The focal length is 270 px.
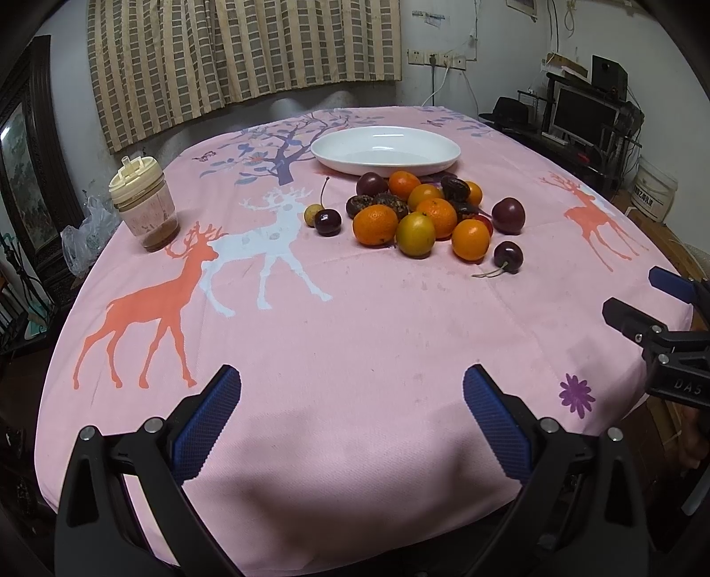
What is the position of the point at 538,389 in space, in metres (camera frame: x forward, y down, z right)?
(0.146, 0.067, 0.128)

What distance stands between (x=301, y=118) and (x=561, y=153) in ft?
3.416

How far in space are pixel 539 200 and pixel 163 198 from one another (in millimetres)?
536

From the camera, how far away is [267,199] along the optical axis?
36.0 cm

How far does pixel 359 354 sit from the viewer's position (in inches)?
7.31

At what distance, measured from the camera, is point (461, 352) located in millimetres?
178

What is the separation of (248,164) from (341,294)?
1.334 ft

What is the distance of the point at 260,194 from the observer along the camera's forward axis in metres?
0.375

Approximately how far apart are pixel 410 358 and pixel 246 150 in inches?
23.21

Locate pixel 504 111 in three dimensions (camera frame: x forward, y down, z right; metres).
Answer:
(1.005, -0.926, 0.786)

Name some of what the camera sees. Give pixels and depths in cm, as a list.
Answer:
- pink deer tablecloth (355, 333): 19.8 cm
- lidded plastic jar (144, 204): 25.9 cm
- white oval plate (385, 150): 46.9 cm

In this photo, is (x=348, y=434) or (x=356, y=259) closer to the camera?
(x=348, y=434)

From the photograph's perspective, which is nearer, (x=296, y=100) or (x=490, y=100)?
(x=296, y=100)

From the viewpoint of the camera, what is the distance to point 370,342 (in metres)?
0.192

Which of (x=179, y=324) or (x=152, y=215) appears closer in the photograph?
(x=179, y=324)

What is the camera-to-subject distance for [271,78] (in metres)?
0.856

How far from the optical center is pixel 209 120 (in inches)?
37.48

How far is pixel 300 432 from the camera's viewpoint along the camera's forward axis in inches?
5.84
